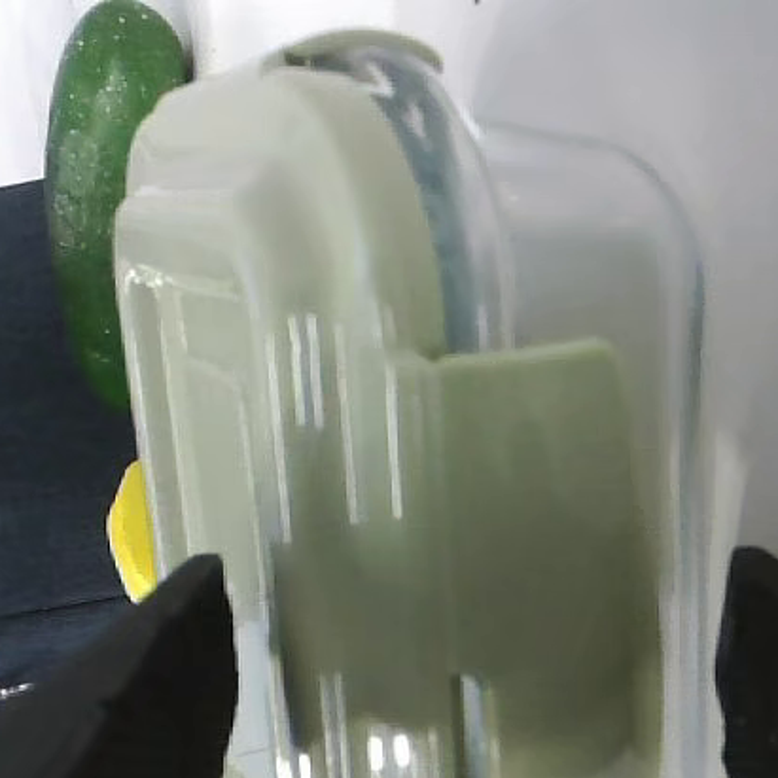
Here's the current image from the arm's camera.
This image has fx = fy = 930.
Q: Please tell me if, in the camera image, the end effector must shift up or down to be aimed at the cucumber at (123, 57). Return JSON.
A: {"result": "up"}
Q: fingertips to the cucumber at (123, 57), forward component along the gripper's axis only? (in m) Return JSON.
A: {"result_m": 0.205}
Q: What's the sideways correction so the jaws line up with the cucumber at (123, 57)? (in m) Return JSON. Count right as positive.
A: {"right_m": -0.100}
